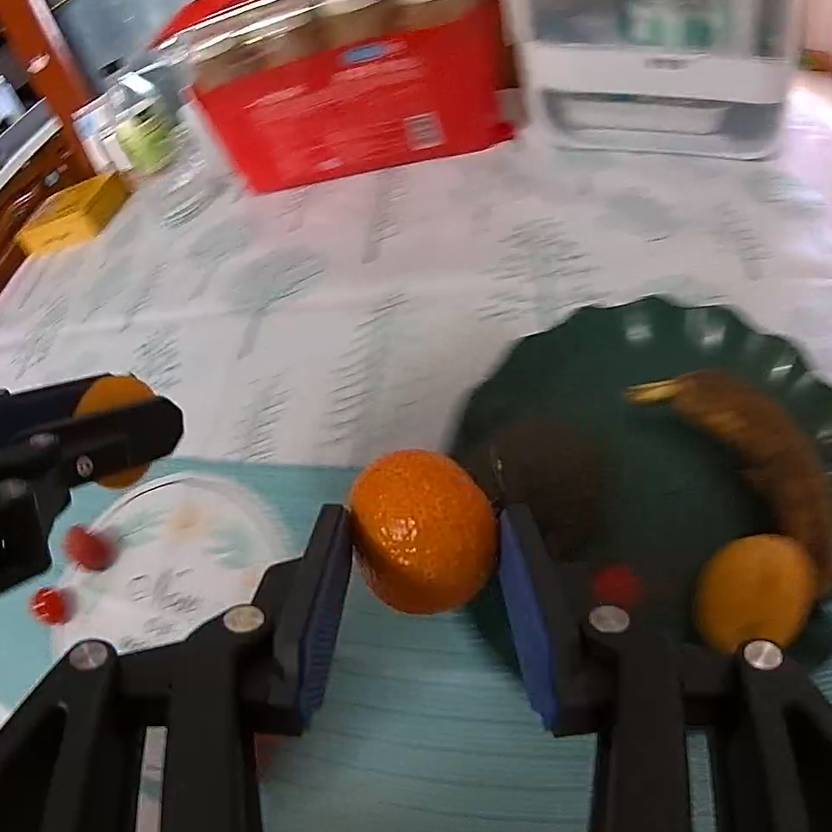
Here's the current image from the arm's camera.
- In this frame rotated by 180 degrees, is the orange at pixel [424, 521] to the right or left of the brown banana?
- right
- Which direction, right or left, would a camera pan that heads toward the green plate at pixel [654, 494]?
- right
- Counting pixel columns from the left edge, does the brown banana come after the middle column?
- yes
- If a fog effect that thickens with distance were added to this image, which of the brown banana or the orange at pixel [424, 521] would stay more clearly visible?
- the orange
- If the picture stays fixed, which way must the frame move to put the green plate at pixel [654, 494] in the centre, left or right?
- right
